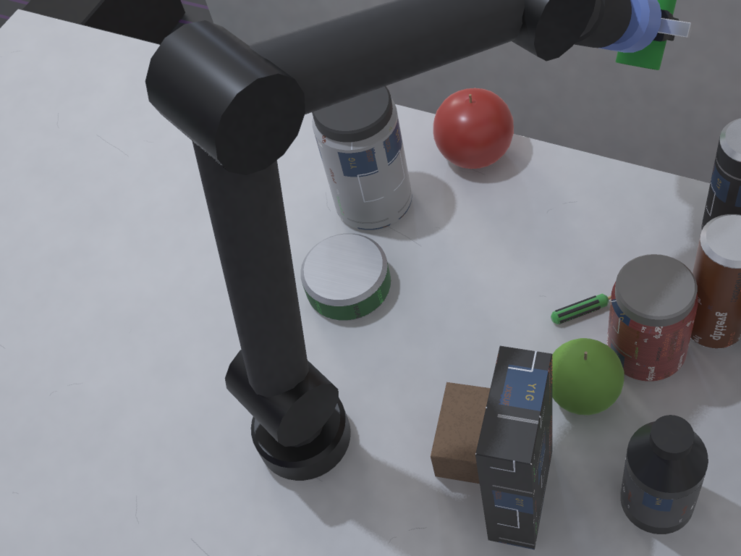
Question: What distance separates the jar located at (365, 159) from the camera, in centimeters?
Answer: 91.5

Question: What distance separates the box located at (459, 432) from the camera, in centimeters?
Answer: 82.1

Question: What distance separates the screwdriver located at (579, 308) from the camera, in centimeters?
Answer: 90.6

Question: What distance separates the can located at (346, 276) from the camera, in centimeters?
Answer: 93.9

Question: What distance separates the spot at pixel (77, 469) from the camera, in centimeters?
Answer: 90.5

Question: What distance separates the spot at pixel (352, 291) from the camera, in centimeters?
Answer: 92.8

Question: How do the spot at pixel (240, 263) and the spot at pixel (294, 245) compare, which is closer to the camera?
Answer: spot at pixel (240, 263)

